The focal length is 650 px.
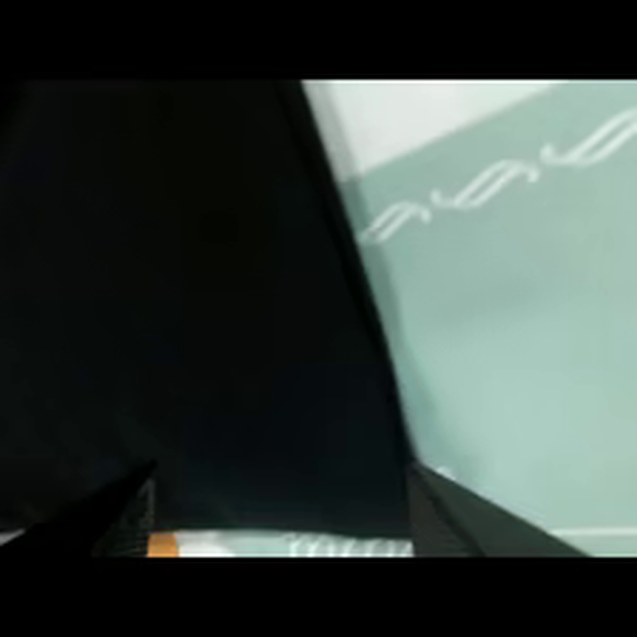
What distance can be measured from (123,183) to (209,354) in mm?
89

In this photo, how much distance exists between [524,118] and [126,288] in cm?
20.1

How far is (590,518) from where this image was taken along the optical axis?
238 mm

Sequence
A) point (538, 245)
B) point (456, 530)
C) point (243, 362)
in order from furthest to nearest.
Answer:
point (243, 362) > point (538, 245) > point (456, 530)

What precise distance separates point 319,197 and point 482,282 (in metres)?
0.070

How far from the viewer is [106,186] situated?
311 mm

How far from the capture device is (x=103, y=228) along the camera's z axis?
1.059 ft

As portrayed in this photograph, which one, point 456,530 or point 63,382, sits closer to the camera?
point 456,530

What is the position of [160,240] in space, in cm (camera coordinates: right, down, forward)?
(-5.4, -5.3, 30.4)

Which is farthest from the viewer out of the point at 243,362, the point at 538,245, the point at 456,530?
the point at 243,362

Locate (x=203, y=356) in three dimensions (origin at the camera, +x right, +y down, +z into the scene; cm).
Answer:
(-3.6, 0.1, 31.9)

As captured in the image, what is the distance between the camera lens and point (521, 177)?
218mm

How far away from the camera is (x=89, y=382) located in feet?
1.240

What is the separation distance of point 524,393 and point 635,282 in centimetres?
5.4

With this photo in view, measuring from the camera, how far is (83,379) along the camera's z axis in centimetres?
38.0

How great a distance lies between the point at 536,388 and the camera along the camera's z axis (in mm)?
236

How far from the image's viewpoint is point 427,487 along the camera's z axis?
6.92 inches

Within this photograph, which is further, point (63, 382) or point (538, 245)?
point (63, 382)

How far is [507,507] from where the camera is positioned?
25.6cm

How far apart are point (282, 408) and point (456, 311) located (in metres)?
0.097

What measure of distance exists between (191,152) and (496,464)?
7.00 inches

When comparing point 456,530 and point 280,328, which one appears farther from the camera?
point 280,328

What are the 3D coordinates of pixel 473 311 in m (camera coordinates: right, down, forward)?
(0.073, -0.016, 0.240)
